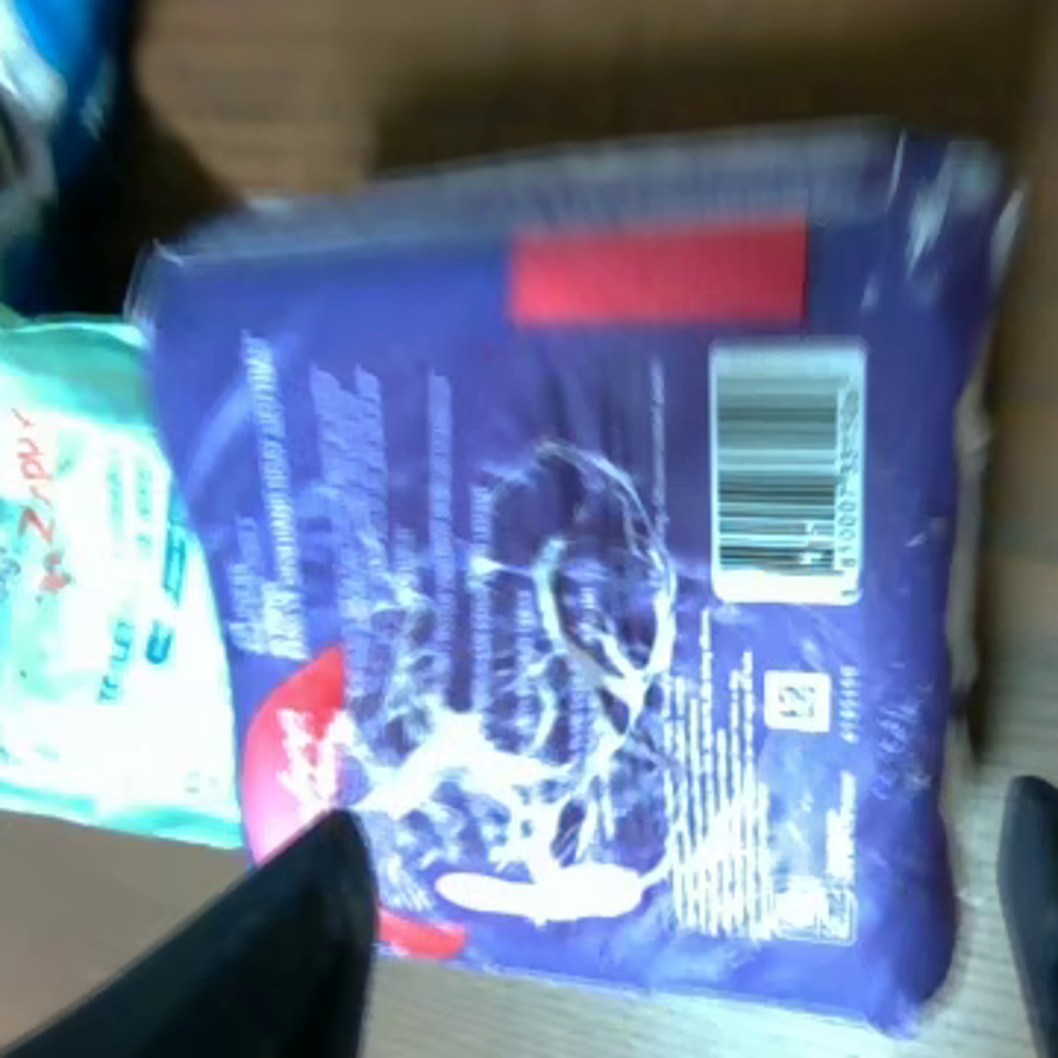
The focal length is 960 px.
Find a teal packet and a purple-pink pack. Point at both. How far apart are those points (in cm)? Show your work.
Teal packet: at (72, 703), depth: about 19.6 cm
Purple-pink pack: at (562, 409), depth: about 12.4 cm
Gap in the image plane: about 12.1 cm
Depth gap = 19.6 - 12.4 = 7.2 cm
Straight-line distance = sqrt(gap in the image plane^2 + depth gap^2) = sqrt(12.1^2 + 7.2^2) = 14.1 cm
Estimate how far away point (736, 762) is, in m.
0.133
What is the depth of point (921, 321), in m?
0.115
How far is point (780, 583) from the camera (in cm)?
12.4
